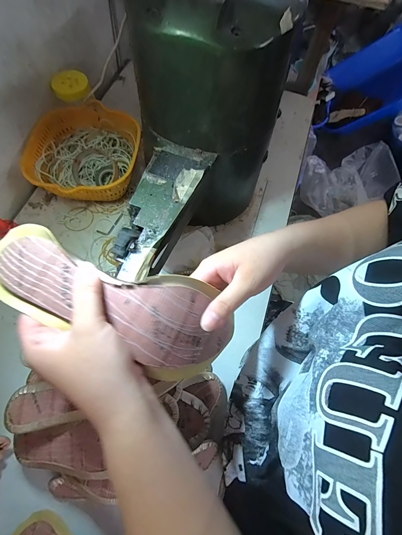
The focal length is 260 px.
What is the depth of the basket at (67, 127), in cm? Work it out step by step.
Endpoints: (22, 152), (138, 152)
True size ~ 23.6 cm
Apparent size = 138 - 22 = 116 px
Depth = focal length * true size / apparent size = 260 * 23.6 / 116 = 52.9 cm
